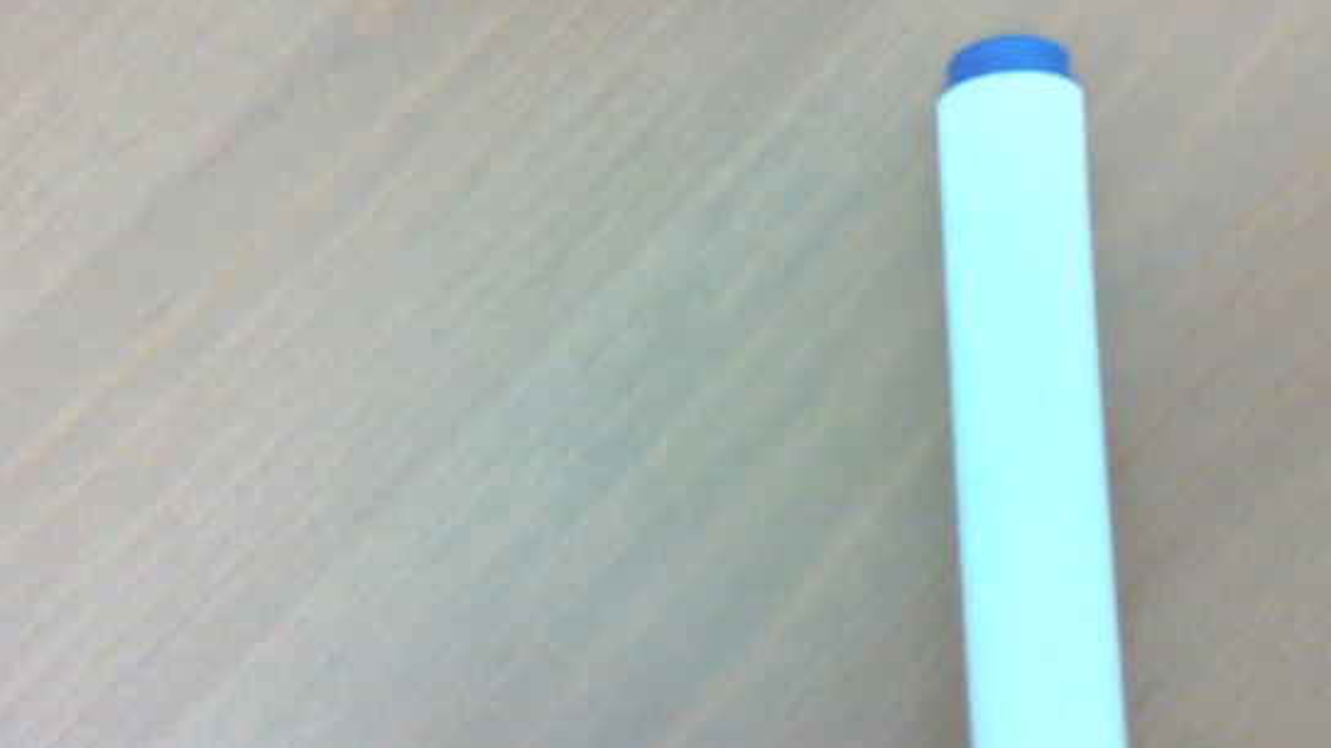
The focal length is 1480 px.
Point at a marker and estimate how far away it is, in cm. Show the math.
Position in the image: (1047, 714)
Opposite edges: (959, 523), (1108, 513)
Apparent size = √((1108 − 959)² + (523 − 513)²) = 149 px
True size ≈ 1.4 cm
Distance = focal length × true size ÷ apparent size = 1480 × 1.4 ÷ 149 = 13.9 cm
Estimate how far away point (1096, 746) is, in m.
0.134
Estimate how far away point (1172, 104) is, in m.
0.165
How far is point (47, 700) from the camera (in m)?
0.160
